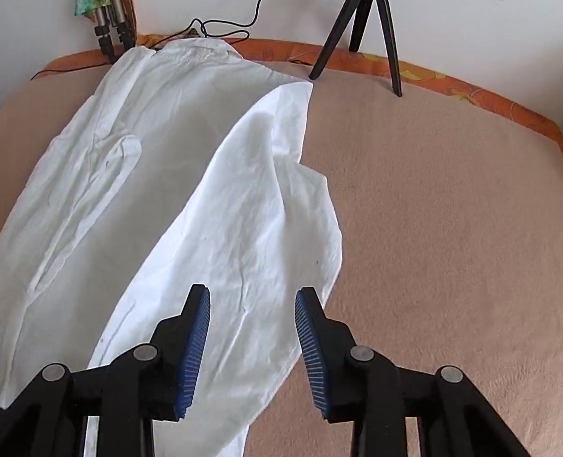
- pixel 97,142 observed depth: 12.0 in
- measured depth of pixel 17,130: 14.7 in
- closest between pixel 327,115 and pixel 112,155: pixel 112,155
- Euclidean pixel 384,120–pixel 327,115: 3.0 in
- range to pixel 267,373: 8.4 in
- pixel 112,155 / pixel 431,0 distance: 20.0 in
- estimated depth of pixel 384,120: 14.1 in
